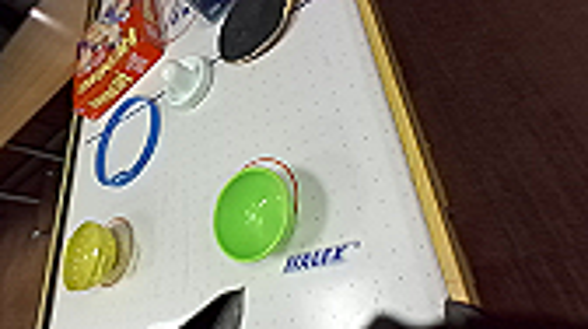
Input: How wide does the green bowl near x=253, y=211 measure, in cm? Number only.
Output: 10.8
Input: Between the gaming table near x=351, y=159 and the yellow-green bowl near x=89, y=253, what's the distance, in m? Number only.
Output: 0.491
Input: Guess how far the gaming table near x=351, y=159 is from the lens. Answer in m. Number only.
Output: 0.365
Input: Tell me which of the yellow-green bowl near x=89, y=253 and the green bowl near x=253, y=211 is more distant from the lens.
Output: yellow-green bowl
